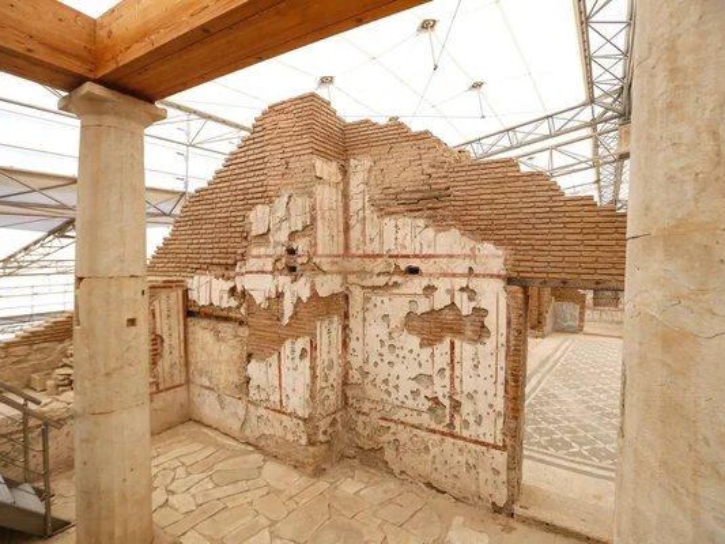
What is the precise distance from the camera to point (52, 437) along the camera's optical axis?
4.56 metres

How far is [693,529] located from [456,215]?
11.4ft

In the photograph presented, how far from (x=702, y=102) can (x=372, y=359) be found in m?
4.23

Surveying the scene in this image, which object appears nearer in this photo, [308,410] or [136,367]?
[136,367]

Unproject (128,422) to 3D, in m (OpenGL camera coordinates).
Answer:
(-1.81, -1.17, -2.86)

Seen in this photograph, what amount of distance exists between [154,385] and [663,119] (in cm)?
642

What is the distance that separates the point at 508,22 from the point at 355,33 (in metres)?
2.54

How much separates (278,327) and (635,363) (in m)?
4.19

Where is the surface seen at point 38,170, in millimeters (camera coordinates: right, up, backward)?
(-6966, 2186, -8017)

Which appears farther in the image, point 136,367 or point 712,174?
point 136,367

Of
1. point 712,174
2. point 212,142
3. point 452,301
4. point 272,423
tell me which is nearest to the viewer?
point 712,174

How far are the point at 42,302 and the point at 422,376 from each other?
51.3 feet

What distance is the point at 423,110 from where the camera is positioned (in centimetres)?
914

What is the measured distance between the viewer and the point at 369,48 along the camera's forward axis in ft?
21.8

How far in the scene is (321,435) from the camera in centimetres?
466

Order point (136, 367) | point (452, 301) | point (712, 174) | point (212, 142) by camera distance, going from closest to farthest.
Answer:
point (712, 174)
point (136, 367)
point (452, 301)
point (212, 142)

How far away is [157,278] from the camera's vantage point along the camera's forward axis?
590 centimetres

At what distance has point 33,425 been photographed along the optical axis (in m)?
4.37

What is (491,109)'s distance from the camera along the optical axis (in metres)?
9.24

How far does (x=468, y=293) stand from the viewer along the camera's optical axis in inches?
161

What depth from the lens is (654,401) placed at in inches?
43.8

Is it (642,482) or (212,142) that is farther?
(212,142)

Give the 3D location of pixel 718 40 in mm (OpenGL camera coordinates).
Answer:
(1022, 665, -999)
